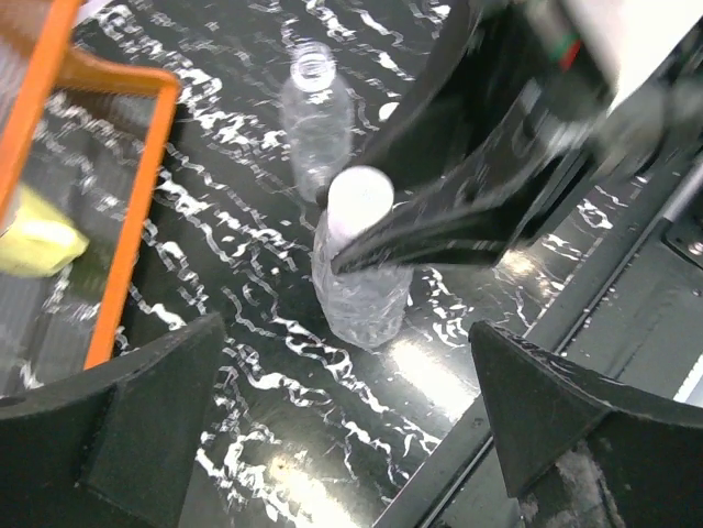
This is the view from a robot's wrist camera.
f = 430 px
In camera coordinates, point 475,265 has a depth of 0.215 m.
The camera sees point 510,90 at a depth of 0.162 m.
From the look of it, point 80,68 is 0.508 m from the camera.
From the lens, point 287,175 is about 0.525 m away.
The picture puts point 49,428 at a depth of 0.068 m.
